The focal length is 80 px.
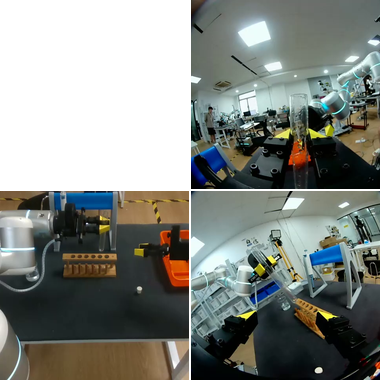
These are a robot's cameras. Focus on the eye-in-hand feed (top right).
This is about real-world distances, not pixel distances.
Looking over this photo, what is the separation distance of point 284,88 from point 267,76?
5.181 ft

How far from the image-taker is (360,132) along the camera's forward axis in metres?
1.293

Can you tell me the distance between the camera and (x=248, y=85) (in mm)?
4423

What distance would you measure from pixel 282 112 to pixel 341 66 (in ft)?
13.881

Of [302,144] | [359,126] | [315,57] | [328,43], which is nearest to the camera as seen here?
[302,144]

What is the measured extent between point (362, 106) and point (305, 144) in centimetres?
195.4

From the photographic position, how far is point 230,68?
235.7 centimetres

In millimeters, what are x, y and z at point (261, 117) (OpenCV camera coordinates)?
(-1556, 1438, 5075)

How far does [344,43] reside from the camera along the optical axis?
1.898 metres

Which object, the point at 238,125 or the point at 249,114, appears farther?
the point at 249,114

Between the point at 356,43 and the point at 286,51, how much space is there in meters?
2.536

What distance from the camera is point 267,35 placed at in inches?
58.29

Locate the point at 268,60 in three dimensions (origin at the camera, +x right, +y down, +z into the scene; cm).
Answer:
(-61.8, -116.3, 267.8)

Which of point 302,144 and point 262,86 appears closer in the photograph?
point 302,144

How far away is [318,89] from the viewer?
5.141m

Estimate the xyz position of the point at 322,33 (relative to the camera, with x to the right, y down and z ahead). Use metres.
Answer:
(0.859, -1.613, 1.577)

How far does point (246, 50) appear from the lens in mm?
1832

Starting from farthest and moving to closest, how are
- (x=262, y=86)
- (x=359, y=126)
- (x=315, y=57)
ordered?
(x=262, y=86), (x=315, y=57), (x=359, y=126)

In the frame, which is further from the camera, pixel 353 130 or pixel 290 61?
pixel 290 61

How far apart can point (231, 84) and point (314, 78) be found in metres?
5.043

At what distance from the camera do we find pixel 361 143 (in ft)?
2.990

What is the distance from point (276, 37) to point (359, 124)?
3388 millimetres

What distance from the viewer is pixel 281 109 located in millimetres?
4254
